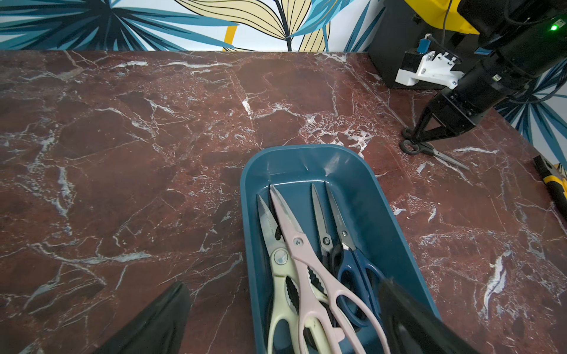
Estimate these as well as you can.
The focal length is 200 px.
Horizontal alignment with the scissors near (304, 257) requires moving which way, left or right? right
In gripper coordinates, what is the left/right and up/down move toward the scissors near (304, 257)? right 0.023 meters; down 0.085 meters
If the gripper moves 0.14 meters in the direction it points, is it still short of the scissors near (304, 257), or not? no
